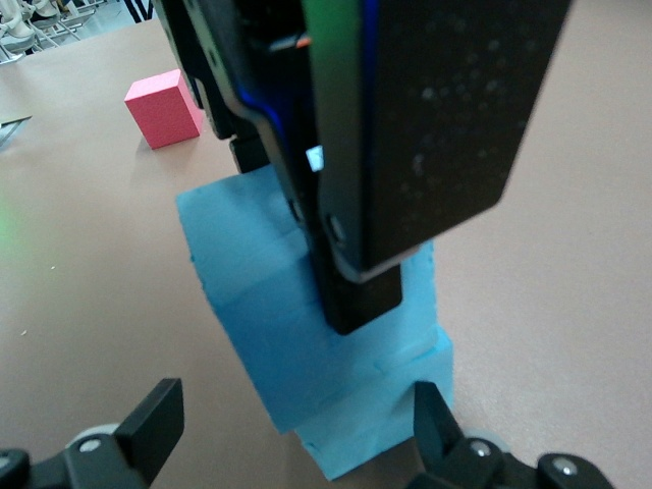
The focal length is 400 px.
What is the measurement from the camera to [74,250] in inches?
12.94

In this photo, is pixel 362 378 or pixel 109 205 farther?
pixel 109 205

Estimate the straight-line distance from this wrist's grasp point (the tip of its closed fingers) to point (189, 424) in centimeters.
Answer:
7.3

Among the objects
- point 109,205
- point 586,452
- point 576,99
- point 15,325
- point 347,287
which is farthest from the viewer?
point 109,205

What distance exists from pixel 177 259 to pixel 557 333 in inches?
9.73

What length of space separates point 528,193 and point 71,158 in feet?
1.624

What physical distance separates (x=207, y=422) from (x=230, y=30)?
0.182 meters

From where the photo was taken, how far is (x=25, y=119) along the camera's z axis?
2.042 ft

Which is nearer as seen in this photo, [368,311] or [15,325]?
[368,311]

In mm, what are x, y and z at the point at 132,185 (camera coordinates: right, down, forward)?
(-194, -60, 389)

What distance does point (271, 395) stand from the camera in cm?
11.6

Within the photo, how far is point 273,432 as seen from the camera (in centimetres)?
18.4

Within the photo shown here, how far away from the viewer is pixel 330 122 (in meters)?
0.065

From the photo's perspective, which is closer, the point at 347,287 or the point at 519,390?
the point at 347,287

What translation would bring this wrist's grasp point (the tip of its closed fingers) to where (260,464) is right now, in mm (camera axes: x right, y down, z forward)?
(-20, 38, 12)

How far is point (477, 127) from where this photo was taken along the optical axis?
0.064 metres

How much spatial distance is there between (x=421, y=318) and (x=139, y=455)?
0.094m

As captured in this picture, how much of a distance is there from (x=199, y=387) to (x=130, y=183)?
262 mm

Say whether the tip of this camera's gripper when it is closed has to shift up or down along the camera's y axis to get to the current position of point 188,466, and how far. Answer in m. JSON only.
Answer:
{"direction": "down", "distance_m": 0.042}

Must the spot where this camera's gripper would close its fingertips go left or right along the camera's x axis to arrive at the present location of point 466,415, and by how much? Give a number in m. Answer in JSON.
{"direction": "right", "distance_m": 0.071}

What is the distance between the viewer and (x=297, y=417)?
12.7 cm

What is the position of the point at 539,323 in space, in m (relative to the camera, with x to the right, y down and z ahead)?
(0.106, 0.039, 0.196)

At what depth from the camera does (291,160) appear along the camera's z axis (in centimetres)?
8.6

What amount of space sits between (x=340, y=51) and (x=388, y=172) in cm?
1.9

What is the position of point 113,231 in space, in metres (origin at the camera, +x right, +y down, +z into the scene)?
(-0.185, -0.012, 0.337)

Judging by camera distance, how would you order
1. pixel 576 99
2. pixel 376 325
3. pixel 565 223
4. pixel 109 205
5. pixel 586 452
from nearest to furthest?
pixel 376 325 → pixel 586 452 → pixel 565 223 → pixel 576 99 → pixel 109 205

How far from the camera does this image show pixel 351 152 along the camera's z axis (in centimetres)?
6.2
